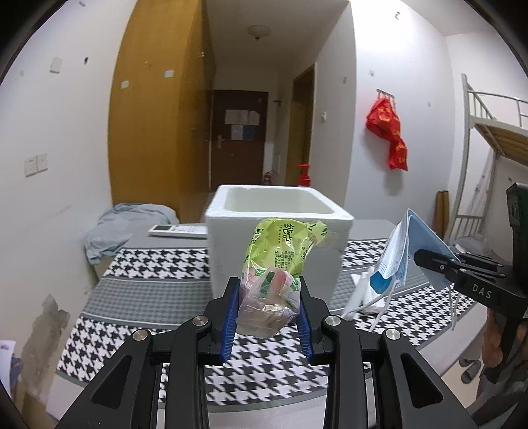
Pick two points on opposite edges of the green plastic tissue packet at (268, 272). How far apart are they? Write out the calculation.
Actual size ≈ 3.2 cm
Edge pixels: (243, 264), (300, 284)
Size in the image = √((300 − 243)² + (284 − 264)²) = 60 px
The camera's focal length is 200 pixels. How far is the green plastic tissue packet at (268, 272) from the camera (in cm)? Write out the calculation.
Distance from the camera = focal length × actual size ÷ size in the image = 200 × 3.2 ÷ 60 = 10.7 cm
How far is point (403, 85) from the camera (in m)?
1.15
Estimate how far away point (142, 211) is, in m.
1.25
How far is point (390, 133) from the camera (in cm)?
121.9
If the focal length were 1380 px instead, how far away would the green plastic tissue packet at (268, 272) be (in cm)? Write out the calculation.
Distance from the camera = focal length × actual size ÷ size in the image = 1380 × 3.2 ÷ 60 = 73.6 cm
